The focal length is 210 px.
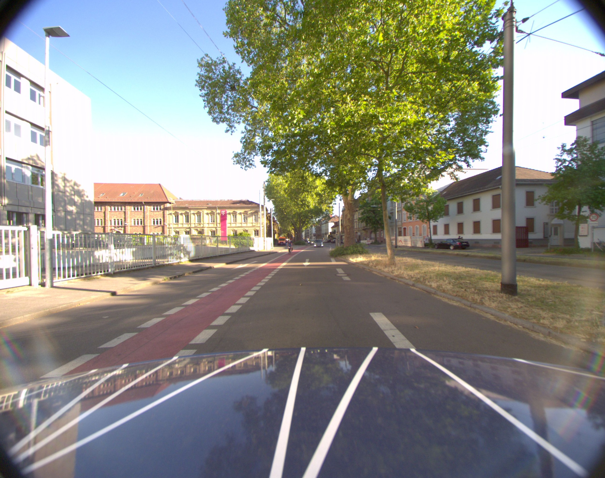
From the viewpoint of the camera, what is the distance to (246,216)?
6068 cm

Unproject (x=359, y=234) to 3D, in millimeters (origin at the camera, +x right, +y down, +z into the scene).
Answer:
(20849, -2378, 79047)

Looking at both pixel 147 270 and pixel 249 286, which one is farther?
pixel 147 270

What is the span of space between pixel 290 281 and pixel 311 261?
7476mm

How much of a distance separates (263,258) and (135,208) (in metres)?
49.9

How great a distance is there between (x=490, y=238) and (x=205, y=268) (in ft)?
115

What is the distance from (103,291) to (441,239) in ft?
143

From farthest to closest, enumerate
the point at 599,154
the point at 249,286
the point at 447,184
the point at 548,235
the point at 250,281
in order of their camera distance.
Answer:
1. the point at 447,184
2. the point at 548,235
3. the point at 599,154
4. the point at 250,281
5. the point at 249,286

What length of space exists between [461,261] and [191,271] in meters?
17.4

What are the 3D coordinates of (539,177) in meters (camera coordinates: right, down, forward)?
(30.13, -8.15, 27.16)

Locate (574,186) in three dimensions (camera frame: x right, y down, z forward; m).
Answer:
(21.26, -4.34, 16.71)

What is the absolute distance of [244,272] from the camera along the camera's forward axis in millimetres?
11408

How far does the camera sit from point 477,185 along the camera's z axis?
31.7 m

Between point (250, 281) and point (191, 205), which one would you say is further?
point (191, 205)

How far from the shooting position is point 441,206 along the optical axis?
30.9 meters

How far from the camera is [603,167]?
15648mm

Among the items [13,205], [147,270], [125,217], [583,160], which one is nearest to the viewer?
[147,270]

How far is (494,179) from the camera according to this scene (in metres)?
29.8

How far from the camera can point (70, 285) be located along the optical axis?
26.1 feet

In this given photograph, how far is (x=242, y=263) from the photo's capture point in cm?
1685

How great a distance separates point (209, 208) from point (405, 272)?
54.3m

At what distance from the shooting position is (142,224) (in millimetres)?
52865

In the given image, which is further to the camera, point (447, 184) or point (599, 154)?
point (447, 184)
